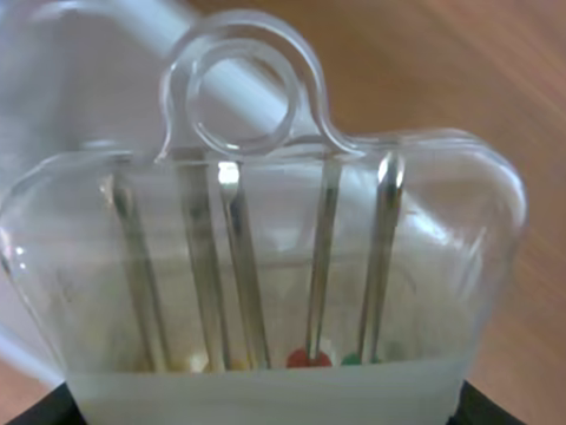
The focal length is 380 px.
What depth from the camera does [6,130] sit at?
10.38 inches

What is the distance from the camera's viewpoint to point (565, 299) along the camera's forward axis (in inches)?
12.64

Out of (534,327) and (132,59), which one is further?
(534,327)

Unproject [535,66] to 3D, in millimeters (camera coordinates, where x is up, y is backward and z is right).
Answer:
(107, -288, 185)

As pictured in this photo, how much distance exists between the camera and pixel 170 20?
0.259 metres

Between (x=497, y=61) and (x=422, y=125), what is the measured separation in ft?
0.229

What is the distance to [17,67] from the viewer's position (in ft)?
0.843

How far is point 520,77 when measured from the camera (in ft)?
0.947

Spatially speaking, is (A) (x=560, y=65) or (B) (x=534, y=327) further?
(B) (x=534, y=327)

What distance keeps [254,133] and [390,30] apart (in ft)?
0.403

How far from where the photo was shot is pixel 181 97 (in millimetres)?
264

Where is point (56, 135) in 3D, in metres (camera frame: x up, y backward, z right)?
(0.056, -0.266, -0.164)

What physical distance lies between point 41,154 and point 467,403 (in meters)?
0.300

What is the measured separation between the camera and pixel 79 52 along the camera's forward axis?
25.8 cm

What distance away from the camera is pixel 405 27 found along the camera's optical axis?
0.276 m

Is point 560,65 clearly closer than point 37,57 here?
No

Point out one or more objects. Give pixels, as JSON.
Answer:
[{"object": "pack", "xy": [255, 272]}]

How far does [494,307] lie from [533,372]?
7.1 centimetres
